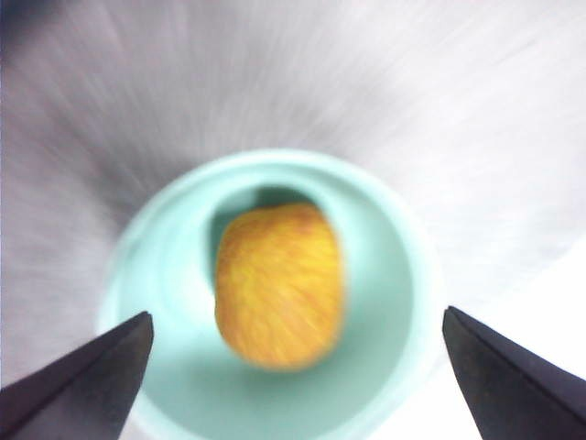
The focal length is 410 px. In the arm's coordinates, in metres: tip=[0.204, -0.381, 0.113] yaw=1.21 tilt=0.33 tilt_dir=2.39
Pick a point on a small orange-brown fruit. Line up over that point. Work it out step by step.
Small orange-brown fruit: pixel (279, 277)
Spot straight below the gripper: (287, 287)
Gap right in the picture: about -0.004 m
Gap up in the picture: about 0.004 m
Picture right, in the arm's axes = (cos(yaw), sin(yaw)) = (cos(1.21), sin(1.21)) = (0.353, 0.936)
Picture up, in the arm's axes = (-sin(yaw), cos(yaw)) = (-0.936, 0.353)
Move = gap right * picture right + gap up * picture up = -0.004 * (0.353, 0.936) + 0.004 * (-0.936, 0.353) = (-0.005, -0.002) m
Goal = tip + move = (0.204, -0.381) + (-0.005, -0.002) = (0.199, -0.383) m
Length of the move = sqrt((-0.005)^2 + (-0.002)^2) = 0.005 m
Lined up before moving (within 0.02 m)? 0.005 < 0.02, so yes
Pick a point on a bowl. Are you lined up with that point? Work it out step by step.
Bowl: pixel (200, 393)
Spot straight below the gripper: (287, 287)
Gap right in the picture: about -0.038 m
Gap up in the picture: about -0.050 m
Picture right, in the arm's axes = (cos(yaw), sin(yaw)) = (cos(1.21), sin(1.21)) = (0.353, 0.936)
Picture up, in the arm's axes = (-sin(yaw), cos(yaw)) = (-0.936, 0.353)
Move = gap right * picture right + gap up * picture up = -0.038 * (0.353, 0.936) + (-0.050) * (-0.936, 0.353) = (0.033, -0.053) m
Goal = tip + move = (0.204, -0.381) + (0.033, -0.053) = (0.237, -0.434) m
Length of the move = sqrt(0.033^2 + (-0.053)^2) = 0.062 m
Lined up (within 0.02 m)? 0.062 >= 0.02, so no
